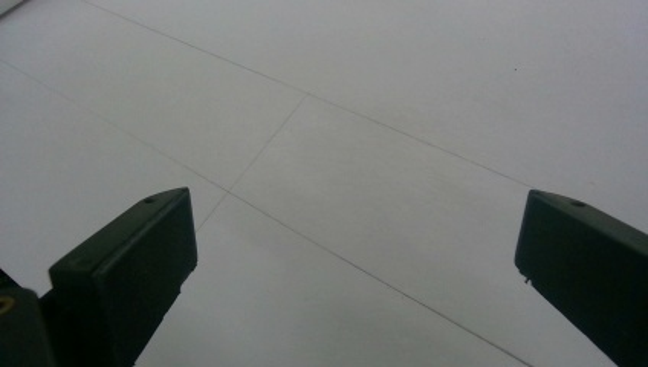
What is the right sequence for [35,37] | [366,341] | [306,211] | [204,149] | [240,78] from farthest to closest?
[35,37] > [240,78] > [204,149] > [306,211] > [366,341]

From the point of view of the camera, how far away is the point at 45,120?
253 mm

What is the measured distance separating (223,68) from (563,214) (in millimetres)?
252

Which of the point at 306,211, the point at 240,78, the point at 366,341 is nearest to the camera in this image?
the point at 366,341

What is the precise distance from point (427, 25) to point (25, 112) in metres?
0.33

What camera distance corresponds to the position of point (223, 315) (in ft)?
0.58

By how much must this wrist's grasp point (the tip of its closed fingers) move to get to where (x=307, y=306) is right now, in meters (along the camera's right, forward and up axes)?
(-0.017, 0.064, -0.059)

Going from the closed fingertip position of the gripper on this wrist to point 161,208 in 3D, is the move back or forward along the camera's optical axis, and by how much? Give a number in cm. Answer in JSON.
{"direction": "back", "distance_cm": 3.4}

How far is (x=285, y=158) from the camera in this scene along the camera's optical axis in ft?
0.72

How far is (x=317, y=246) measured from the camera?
0.19 m

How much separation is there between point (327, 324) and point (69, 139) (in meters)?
0.23

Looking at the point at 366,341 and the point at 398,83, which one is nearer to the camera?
the point at 366,341

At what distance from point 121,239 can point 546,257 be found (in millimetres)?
97

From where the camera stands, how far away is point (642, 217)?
0.596 feet

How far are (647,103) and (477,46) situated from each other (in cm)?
11.3

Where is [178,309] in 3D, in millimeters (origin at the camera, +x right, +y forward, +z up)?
(-79, 180, -69)

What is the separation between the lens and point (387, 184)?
0.20 meters

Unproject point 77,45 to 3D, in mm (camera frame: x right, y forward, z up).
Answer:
(-218, 292, 122)

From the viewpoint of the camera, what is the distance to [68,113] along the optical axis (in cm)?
25.4

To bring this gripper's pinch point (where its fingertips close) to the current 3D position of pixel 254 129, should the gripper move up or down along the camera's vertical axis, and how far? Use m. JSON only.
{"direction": "up", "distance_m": 0.044}

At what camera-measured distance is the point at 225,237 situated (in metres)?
0.20

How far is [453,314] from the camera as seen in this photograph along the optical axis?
0.17 metres

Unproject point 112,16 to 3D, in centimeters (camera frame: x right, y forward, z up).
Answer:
(-19.7, 30.8, 15.6)

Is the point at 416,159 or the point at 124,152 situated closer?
the point at 416,159

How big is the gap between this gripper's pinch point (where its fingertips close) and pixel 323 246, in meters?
0.08

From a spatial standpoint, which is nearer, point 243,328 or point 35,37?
point 243,328

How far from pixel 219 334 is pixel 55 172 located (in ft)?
0.55
